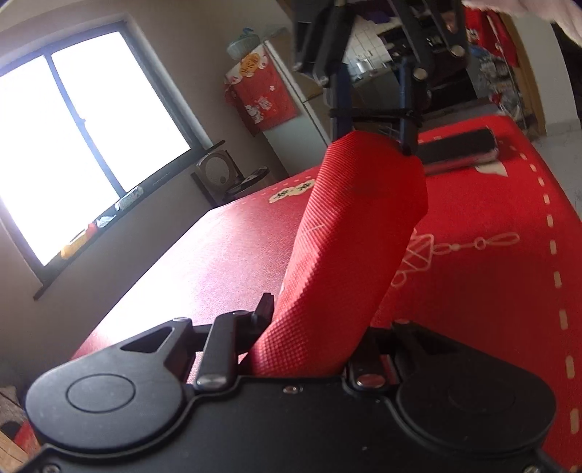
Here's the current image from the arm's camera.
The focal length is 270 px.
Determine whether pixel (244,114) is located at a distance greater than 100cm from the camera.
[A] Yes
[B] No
A
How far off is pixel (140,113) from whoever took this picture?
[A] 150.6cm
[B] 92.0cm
A
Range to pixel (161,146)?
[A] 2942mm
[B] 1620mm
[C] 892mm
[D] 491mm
B
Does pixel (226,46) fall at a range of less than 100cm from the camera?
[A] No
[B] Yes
A
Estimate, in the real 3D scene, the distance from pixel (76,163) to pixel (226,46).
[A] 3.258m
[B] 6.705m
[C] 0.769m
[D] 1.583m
D
